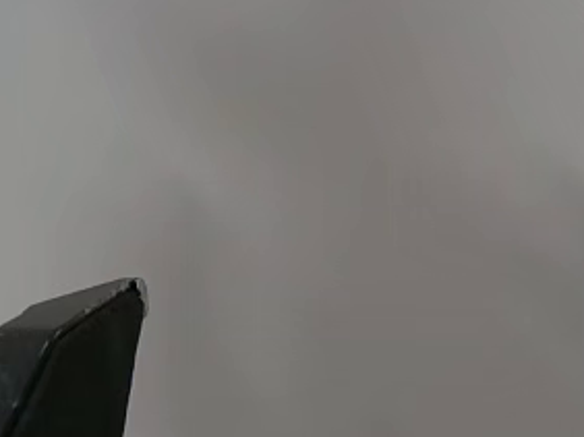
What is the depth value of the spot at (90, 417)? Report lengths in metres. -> about 0.082 metres
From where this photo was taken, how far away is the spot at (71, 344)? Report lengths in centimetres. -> about 7.8 centimetres
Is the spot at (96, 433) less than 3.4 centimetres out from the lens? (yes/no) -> no
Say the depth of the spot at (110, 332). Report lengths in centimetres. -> about 9.0 centimetres
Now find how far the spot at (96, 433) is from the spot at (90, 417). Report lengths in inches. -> about 0.1 inches
